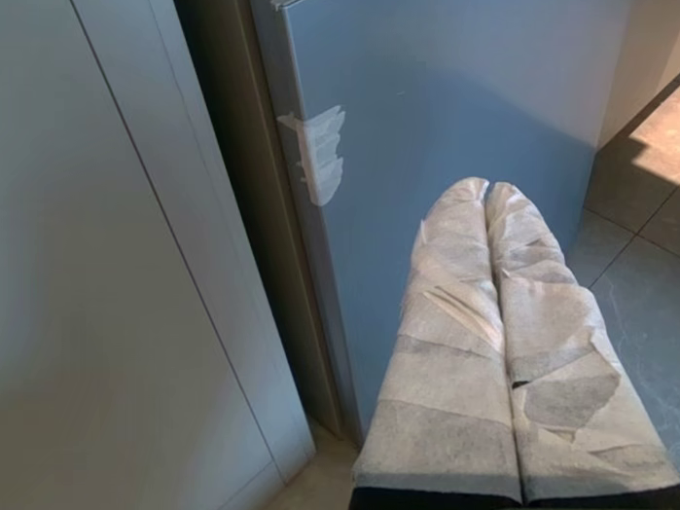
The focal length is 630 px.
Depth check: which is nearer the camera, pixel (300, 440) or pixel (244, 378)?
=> Pixel (244, 378).
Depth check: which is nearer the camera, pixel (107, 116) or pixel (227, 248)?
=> Pixel (107, 116).
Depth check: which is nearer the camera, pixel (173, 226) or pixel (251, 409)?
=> Pixel (173, 226).
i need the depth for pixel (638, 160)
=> 142.4 cm.
